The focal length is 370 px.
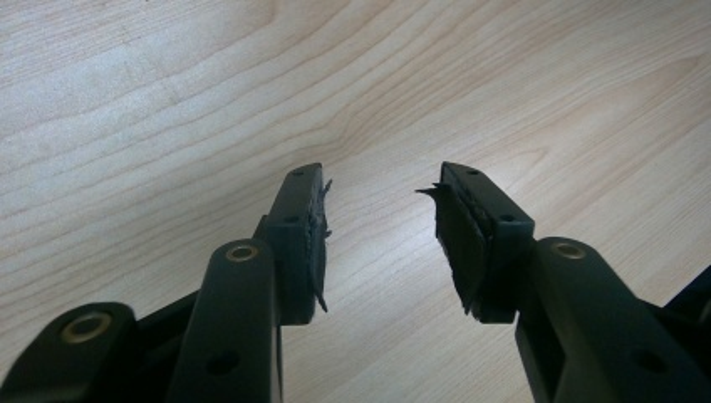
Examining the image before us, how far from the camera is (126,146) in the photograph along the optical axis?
5.86 inches

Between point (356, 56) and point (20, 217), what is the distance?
6.09 inches

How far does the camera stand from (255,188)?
16.2 cm

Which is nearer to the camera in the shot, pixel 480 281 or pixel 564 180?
pixel 480 281

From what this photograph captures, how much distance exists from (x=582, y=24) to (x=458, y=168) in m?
0.182

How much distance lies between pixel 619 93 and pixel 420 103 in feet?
0.448

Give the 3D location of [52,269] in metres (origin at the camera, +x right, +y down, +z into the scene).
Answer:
(-0.118, 0.026, 0.140)

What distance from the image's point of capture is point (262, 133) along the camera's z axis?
6.44 inches

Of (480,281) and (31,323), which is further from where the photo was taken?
(31,323)

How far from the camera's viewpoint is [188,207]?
0.154 meters

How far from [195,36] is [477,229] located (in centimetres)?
14.5

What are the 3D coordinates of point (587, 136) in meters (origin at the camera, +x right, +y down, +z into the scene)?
(0.138, -0.039, 0.215)

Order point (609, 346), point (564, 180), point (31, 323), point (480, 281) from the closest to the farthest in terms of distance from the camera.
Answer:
point (609, 346), point (480, 281), point (31, 323), point (564, 180)

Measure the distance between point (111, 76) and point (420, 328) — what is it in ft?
0.582

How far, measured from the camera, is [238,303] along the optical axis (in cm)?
6.2

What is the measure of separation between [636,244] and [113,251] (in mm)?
281

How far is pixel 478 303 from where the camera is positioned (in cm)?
8.4

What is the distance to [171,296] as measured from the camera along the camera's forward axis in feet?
0.496

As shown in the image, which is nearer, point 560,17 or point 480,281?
point 480,281

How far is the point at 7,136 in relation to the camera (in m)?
0.138

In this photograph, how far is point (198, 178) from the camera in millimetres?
156

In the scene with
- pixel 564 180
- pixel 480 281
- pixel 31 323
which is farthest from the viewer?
pixel 564 180

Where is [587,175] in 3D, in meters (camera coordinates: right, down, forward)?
(0.137, -0.016, 0.214)
